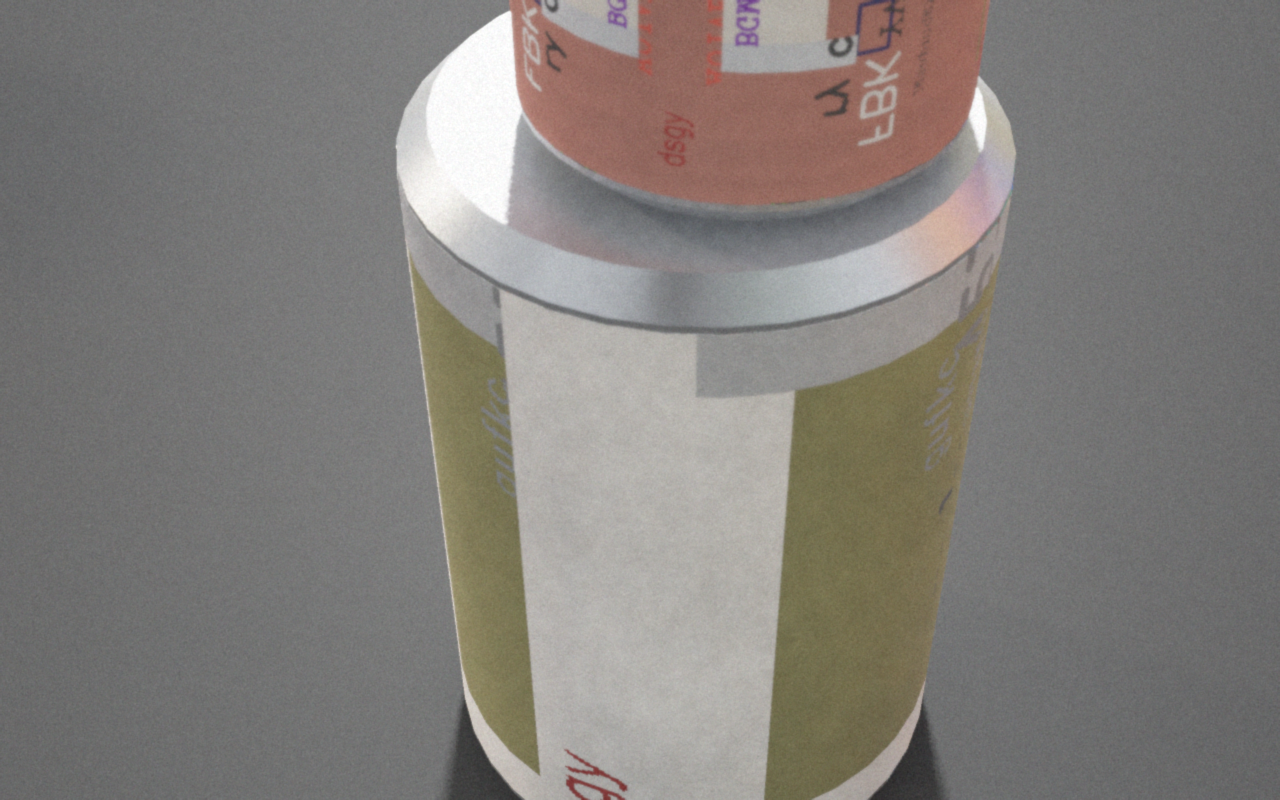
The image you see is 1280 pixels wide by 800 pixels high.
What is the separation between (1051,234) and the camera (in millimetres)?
357

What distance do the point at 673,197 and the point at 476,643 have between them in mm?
86

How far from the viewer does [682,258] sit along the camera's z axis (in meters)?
0.17

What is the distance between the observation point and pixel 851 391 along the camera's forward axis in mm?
180

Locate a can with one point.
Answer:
(690, 452)

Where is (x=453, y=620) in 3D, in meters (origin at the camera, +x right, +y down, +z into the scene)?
(-0.032, 0.038, 0.278)

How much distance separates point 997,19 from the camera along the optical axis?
1.398 feet

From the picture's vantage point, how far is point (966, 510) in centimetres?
29.6

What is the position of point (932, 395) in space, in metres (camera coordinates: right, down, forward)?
(0.034, -0.001, 0.191)

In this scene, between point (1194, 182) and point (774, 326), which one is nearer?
point (774, 326)

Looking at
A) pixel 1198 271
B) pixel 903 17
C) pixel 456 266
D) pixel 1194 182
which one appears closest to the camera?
pixel 903 17

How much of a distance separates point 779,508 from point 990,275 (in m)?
0.04

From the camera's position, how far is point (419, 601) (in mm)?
281

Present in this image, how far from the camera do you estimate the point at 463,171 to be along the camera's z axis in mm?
184

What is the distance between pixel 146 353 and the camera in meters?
0.33

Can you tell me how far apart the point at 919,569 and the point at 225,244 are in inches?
7.81

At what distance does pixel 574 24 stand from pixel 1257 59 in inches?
11.73

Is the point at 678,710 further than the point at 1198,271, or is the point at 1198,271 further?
the point at 1198,271
